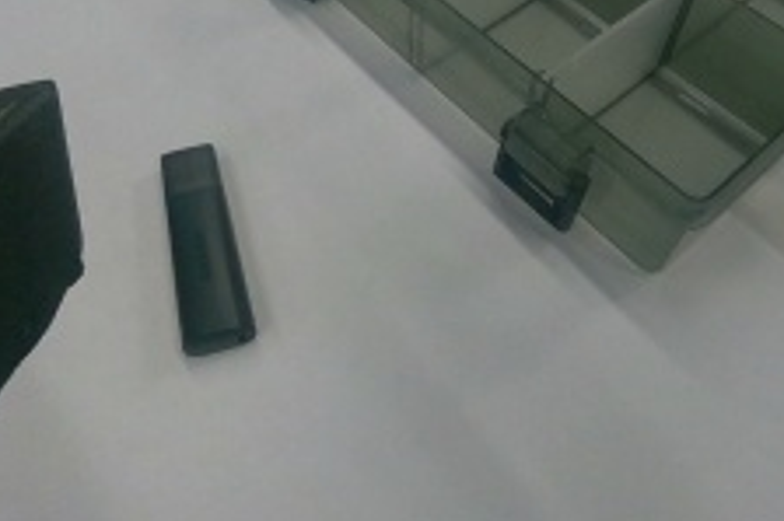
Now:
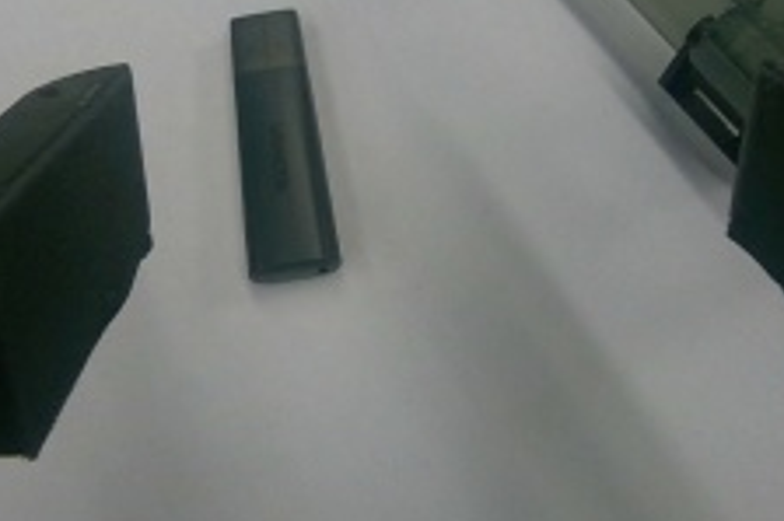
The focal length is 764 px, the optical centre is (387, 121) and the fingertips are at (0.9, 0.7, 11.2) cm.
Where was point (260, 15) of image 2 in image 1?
[184, 151]
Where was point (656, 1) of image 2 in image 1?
[488, 115]
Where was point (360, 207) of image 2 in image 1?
[270, 290]
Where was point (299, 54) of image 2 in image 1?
[216, 177]
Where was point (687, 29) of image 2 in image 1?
[500, 129]
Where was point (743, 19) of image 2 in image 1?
[534, 116]
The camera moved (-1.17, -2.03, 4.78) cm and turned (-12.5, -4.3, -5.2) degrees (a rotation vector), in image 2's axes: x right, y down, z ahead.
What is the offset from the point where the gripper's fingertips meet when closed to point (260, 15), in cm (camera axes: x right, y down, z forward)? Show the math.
In image 1: (184, 151)
Lens distortion: small
With the camera's turn undone = (184, 151) rotated by (12.5, 4.3, 5.2) degrees = (247, -32)
Disparity in y = -32 − 15 = -47 px
Pixels from centre = -32 − 121 = -153 px
Depth = (focal length × move down − pixels from centre × move ahead) ÷ disparity = (764 × (-2.03) − (-153) × 4.78) ÷ (-47) = (-1550.92 − (-731.34)) ÷ (-47) = -819.58 ÷ (-47) = 17.4 cm
Right of the camera = (x − centre x) × depth ÷ focal length = (260 − 387) × 17.4 ÷ 764 = -2.9 cm
Down from the camera = (y − centre y) × depth ÷ focal length = (15 − 121) × 17.4 ÷ 764 = -2.4 cm
Offset = (right, down, depth) − fingertips = (-2.9, -2.4, 17.4) − (0.9, 0.7, 11.2) = (-3.8, -3.1, 6.2) cm
Would the fingertips close on that exact spot? no
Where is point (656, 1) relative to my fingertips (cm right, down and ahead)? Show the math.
In image 1: (488, 115)
Lens distortion: small
With the camera's turn undone = (488, 115) rotated by (12.5, 4.3, 5.2) degrees = (558, -43)
Disparity in x = 558 − 656 = -98 px
Pixels from centre = 558 − 387 = 171 px
Depth = (focal length × move right − pixels from centre × move ahead) ÷ disparity = (764 × (-1.17) − 171 × 4.78) ÷ (-98) = (-893.88 − 817.38) ÷ (-98) = -1711.26 ÷ (-98) = 17.5 cm
Right of the camera = (x − centre x) × depth ÷ focal length = (656 − 387) × 17.5 ÷ 764 = 6.2 cm
Down from the camera = (y − centre y) × depth ÷ focal length = (1 − 121) × 17.5 ÷ 764 = -2.7 cm
Offset = (right, down, depth) − fingertips = (6.2, -2.7, 17.5) − (0.9, 0.7, 11.2) = (5.3, -3.4, 6.3) cm
Would the fingertips close on that exact spot? no
